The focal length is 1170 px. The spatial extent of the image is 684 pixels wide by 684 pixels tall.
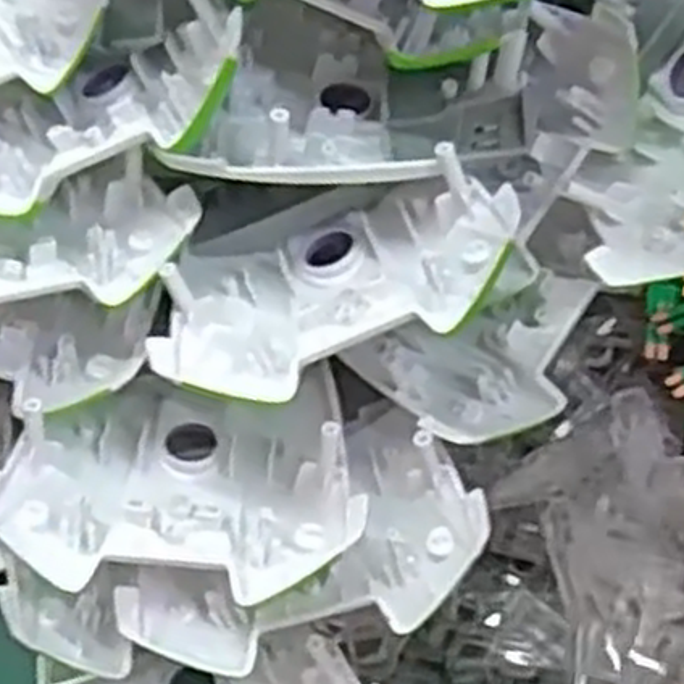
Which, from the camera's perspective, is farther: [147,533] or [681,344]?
[681,344]

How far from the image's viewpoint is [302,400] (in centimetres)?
35.7

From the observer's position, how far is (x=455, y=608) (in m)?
0.37

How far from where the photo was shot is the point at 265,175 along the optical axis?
1.027 feet

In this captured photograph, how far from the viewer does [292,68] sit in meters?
0.36

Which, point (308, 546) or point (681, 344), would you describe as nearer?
point (308, 546)

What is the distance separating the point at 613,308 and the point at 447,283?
0.08 meters

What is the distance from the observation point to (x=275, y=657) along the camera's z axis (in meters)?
0.37

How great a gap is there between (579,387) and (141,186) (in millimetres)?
148

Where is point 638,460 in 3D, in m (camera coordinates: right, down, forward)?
(0.087, 0.035, 0.349)

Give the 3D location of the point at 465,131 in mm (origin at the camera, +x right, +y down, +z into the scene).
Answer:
(36, -61, 337)

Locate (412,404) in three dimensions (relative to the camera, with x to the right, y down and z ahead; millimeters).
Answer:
(20, 18, 345)

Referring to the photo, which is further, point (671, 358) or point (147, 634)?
point (671, 358)

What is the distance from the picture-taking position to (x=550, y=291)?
0.36 meters

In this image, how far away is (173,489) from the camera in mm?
341

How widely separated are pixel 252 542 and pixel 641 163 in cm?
15.7

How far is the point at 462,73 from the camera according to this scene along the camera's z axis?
1.119ft

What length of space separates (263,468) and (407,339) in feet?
0.20

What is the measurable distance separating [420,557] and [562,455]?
58mm

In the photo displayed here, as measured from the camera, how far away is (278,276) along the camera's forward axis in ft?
1.12
